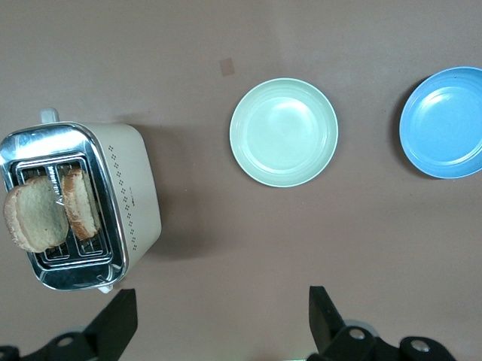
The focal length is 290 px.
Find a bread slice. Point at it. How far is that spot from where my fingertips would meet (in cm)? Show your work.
Where the fingertips would meet: pixel (225, 293), depth ~ 16.4 cm
Bread slice: pixel (38, 225), depth ~ 40.1 cm
Forward = object depth - fingertip depth = 40.1 - 16.4 = 23.7 cm
Right of the fingertips ~ -27.5 cm
Down from the fingertips ~ -0.4 cm
Distance = sqrt(forward**2 + right**2 + down**2) = sqrt(23.7**2 + (-27.5)**2 + (-0.4)**2) = 36.3 cm
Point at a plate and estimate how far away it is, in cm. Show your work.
Location: (283, 131)
Edge pixels: (283, 78), (283, 186)
Apparent span = 186 - 78 = 108 px
True span ~ 20.0 cm
Depth = focal length * true span / apparent span = 290 * 20.0 / 108 = 53.7 cm
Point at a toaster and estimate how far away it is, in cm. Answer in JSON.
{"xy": [54, 147], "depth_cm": 39.8}
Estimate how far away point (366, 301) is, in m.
0.62
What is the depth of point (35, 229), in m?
0.40
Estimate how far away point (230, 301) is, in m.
0.63
